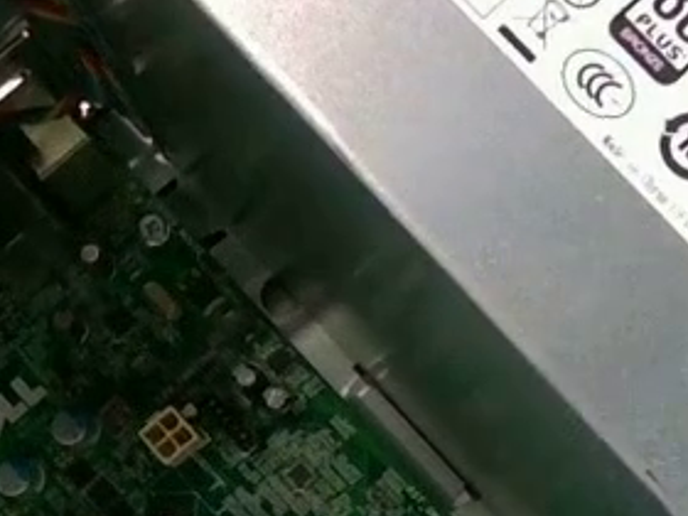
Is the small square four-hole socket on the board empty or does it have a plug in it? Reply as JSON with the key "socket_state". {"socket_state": "empty"}
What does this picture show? It shows the inside of a computer, with a grey metal box bearing a white label at the upper right and a green circuit board with small components at the lower left.
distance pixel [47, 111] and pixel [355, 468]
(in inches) 4.0 inches
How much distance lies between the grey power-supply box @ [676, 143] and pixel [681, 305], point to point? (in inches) 0.6 inches
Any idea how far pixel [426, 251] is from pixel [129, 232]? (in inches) 6.3 inches
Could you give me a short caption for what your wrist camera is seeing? A metal casing with a printed label beside a green circuit board.
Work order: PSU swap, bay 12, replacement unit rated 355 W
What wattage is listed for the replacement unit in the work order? 355 W
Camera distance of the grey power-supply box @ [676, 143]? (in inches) 3.7 inches
